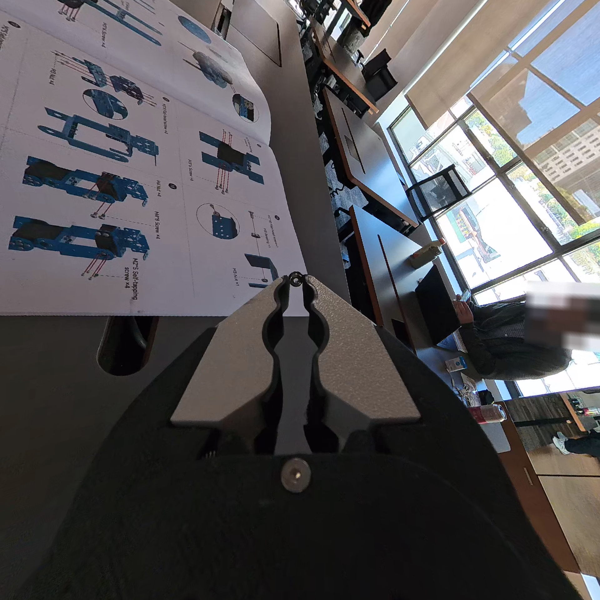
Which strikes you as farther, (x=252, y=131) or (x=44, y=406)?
(x=252, y=131)

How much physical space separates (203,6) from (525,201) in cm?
355.2

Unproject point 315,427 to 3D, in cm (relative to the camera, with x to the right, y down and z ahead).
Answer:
(1.0, 8.0, 15.9)

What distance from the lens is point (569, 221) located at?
94.18 inches

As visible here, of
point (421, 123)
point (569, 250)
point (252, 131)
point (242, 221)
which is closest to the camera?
point (242, 221)

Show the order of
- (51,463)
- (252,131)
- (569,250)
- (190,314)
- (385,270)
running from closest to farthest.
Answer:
(51,463)
(190,314)
(252,131)
(385,270)
(569,250)

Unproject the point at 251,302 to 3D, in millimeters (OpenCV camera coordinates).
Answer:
(-21, 1, 109)

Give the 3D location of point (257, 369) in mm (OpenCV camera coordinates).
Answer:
(-13, 22, 78)

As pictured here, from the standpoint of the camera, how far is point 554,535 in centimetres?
157.7

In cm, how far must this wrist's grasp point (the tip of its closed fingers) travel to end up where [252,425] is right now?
9.7

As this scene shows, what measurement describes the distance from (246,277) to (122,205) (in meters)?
0.084

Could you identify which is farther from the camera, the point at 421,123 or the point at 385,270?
the point at 421,123

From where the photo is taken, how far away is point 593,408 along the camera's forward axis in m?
2.398

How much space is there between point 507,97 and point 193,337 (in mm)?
4650

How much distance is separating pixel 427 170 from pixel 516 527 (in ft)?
15.498

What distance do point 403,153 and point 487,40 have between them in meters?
1.532

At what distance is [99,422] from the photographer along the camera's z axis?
0.102 m

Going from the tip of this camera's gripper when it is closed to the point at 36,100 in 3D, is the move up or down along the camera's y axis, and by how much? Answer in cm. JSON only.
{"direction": "up", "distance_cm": 10.2}

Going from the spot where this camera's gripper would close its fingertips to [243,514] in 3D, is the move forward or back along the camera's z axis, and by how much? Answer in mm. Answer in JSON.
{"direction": "back", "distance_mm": 108}

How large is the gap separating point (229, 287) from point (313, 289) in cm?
7.4

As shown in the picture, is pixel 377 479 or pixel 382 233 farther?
pixel 382 233

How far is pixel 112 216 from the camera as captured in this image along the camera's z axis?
14.2 centimetres

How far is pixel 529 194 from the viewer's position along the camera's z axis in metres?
2.702

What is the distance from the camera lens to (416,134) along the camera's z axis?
13.731 ft

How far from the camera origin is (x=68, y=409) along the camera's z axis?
0.322 feet

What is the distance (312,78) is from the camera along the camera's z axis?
2.967 metres

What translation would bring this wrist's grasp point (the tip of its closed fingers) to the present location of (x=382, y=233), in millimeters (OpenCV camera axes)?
(470, -363, 1278)
